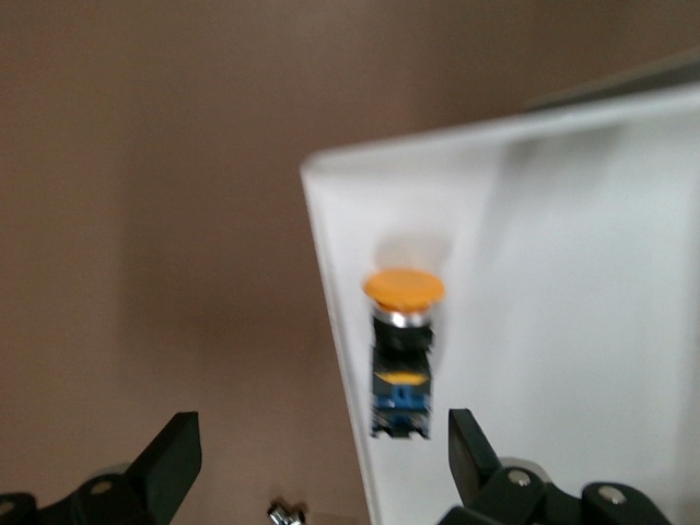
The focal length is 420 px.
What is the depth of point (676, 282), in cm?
23.2
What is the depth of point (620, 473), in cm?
27.5
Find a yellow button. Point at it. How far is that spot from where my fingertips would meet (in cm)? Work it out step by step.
Where the fingertips would meet: at (324, 418), depth ≈ 16.4 cm
Yellow button: at (399, 289), depth ≈ 24.6 cm
Ahead = object depth − fingertip depth = 24.6 − 16.4 = 8.2 cm
Right of the fingertips ≈ 3.8 cm
Down from the fingertips ≈ -4.5 cm
Straight-line distance = √(ahead² + right² + down²) = √(8.2² + 3.8² + (-4.5)²) = 10.1 cm
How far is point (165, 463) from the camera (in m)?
0.121
